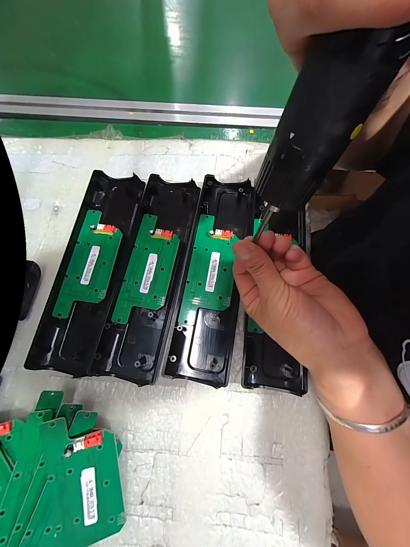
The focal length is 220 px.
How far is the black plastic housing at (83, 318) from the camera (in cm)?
26.1
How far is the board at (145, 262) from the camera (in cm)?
25.5
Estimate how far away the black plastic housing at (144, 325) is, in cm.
25.8
